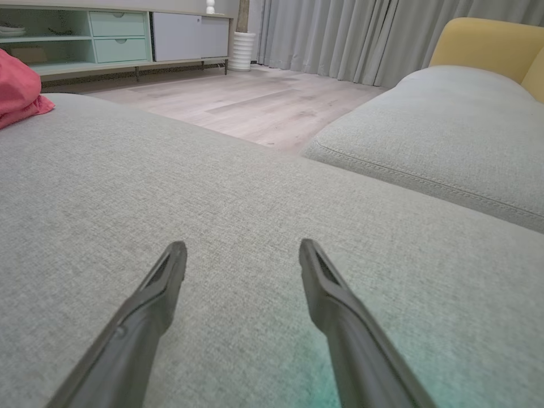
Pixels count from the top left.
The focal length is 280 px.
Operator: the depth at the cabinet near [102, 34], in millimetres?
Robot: 1727 mm
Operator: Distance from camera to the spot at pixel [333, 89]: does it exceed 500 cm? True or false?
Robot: false
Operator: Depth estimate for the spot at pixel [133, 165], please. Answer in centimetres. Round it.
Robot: 21 cm
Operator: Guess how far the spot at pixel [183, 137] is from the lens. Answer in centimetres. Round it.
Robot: 28 cm
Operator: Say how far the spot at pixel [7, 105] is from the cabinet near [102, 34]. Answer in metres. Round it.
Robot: 1.96 m
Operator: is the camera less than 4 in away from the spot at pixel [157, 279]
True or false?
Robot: true
